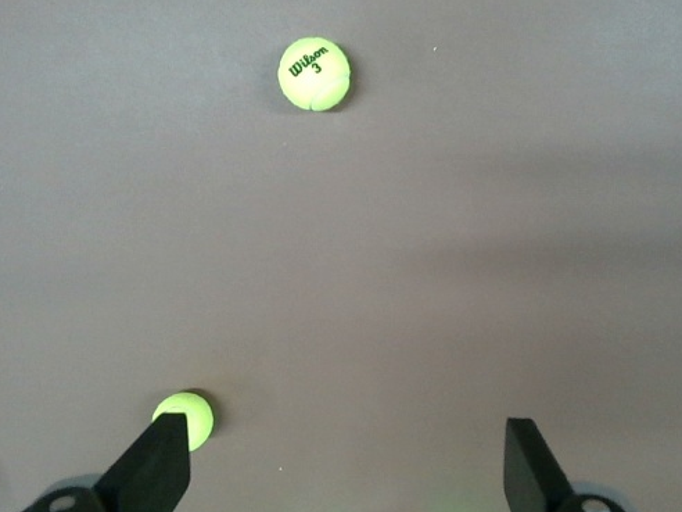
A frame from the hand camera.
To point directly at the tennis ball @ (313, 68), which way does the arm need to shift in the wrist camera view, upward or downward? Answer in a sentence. The answer is up.
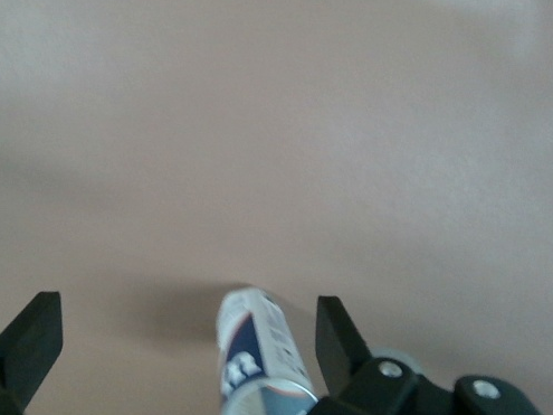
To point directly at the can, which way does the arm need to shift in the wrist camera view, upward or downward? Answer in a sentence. The answer is down.
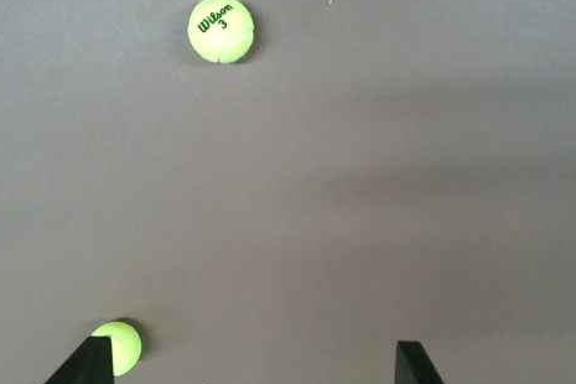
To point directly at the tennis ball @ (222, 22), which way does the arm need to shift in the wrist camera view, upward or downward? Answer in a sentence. The answer is up.
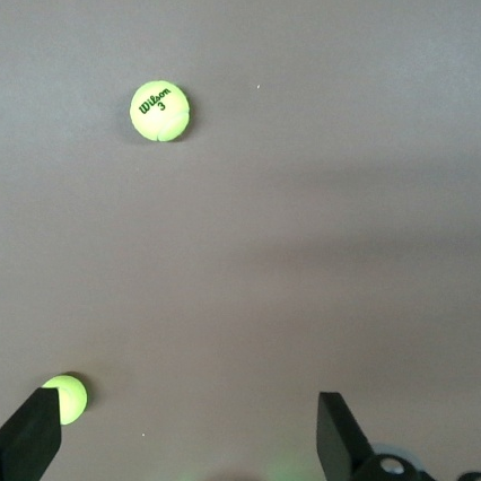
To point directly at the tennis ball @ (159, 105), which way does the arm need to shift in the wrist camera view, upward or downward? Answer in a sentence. The answer is up.
